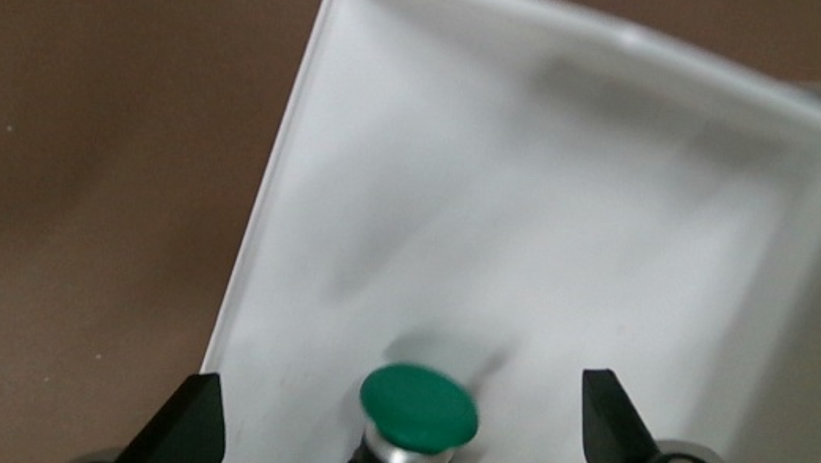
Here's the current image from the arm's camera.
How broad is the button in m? roughly 0.039m
